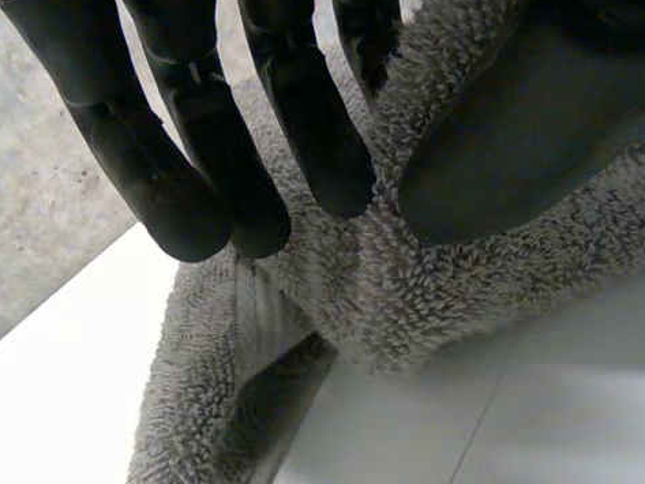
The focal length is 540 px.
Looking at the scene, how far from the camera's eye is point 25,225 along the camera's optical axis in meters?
0.559

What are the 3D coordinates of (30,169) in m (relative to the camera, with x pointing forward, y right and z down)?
(0.568, -0.302, -0.075)

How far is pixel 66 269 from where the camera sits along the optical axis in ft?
1.907

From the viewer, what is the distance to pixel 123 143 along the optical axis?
11.6 cm

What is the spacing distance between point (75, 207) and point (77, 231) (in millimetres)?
25

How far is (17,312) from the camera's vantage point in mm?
547

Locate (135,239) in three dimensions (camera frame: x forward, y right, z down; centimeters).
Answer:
(55.3, -19.0, -0.2)

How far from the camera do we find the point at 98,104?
0.118 m

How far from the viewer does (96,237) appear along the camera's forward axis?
0.604 metres

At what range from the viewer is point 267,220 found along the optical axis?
0.453 ft

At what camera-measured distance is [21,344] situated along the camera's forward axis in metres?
0.460

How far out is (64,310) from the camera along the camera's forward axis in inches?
18.56

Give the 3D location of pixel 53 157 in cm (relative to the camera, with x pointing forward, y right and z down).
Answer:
(58.4, -28.6, -9.0)
